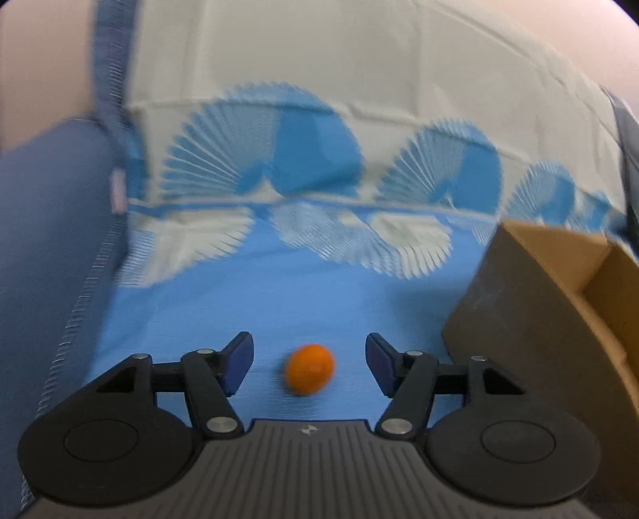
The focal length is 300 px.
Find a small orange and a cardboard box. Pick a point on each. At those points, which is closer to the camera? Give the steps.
Small orange: pixel (309, 368), depth ≈ 21.1 cm
Cardboard box: pixel (549, 305), depth ≈ 15.3 cm
Compare the depths: 15.3 < 21.1
Closer: cardboard box
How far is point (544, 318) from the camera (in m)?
0.16
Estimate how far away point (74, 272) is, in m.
0.20
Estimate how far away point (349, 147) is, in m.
0.39
